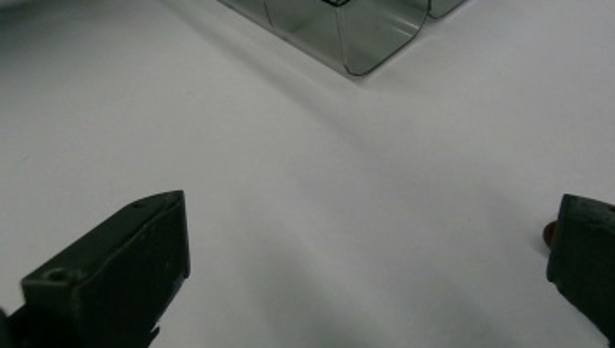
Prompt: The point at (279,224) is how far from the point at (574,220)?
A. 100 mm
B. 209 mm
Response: A

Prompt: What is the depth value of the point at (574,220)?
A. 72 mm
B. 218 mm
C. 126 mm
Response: A

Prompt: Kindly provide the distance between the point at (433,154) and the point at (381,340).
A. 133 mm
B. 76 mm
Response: B

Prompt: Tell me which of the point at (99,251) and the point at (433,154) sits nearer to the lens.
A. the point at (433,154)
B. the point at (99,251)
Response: B

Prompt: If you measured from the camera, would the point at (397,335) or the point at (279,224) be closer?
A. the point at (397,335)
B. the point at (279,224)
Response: A

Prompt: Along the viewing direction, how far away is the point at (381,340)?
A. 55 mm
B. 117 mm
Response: B

